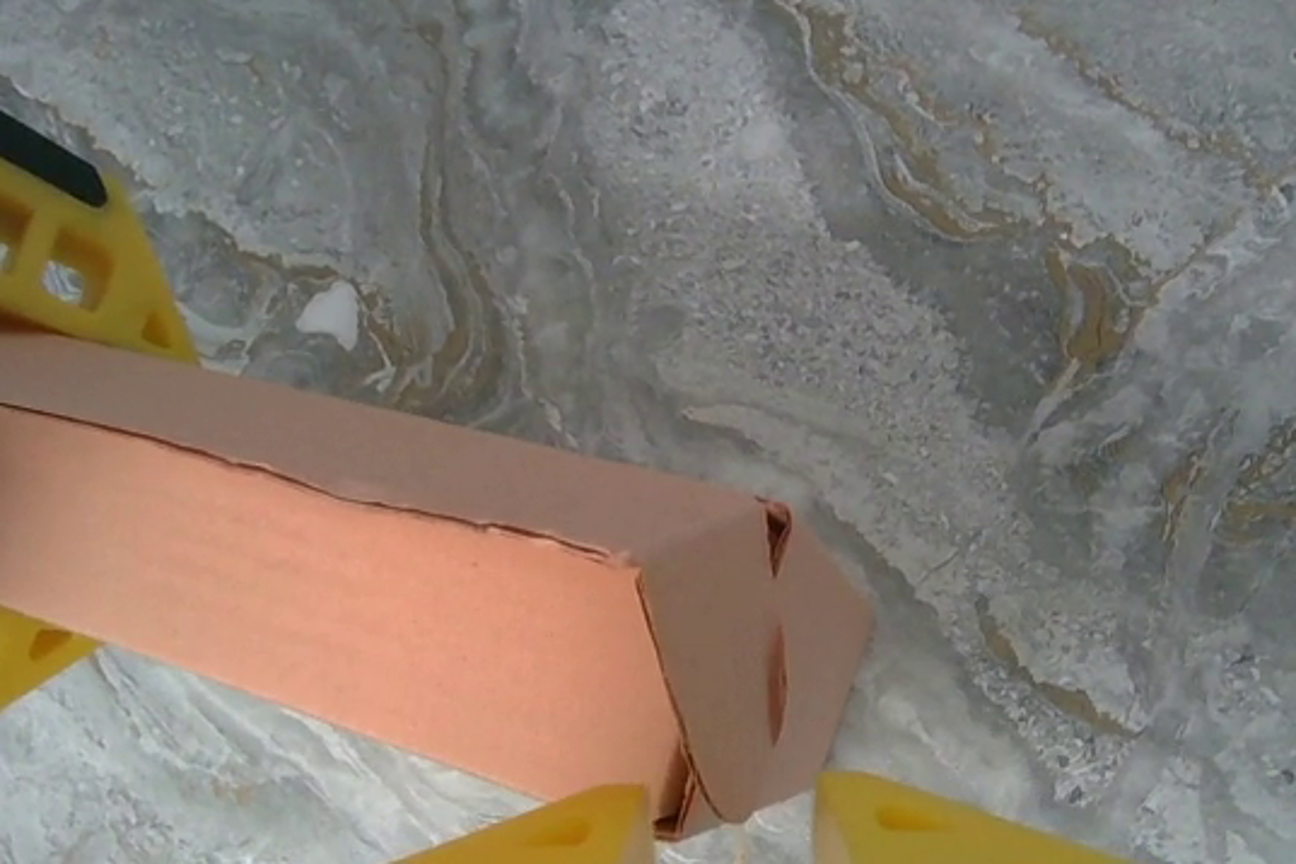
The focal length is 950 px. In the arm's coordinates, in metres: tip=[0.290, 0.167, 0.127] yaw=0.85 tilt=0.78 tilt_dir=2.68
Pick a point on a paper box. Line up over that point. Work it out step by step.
Paper box: pixel (551, 621)
Going straight down, the gripper lands at: (761, 814)
Offset right in the image: about -0.017 m
Offset up in the image: about 0.020 m
Image right, in the arm's axes = (cos(yaw), sin(yaw)) = (cos(0.85), sin(0.85)) = (0.660, 0.751)
Image up, in the arm's axes = (-sin(yaw), cos(yaw)) = (-0.751, 0.660)
Move = offset right * image right + offset up * image up = -0.017 * (0.660, 0.751) + 0.020 * (-0.751, 0.660) = (-0.026, 0.000) m
Target = tip + move = (0.290, 0.167) + (-0.026, 0.000) = (0.264, 0.167) m
Length of the move = sqrt((-0.026)^2 + 0.000^2) = 0.026 m
Lined up before moving (within 0.02 m)? 0.026 >= 0.02, so no
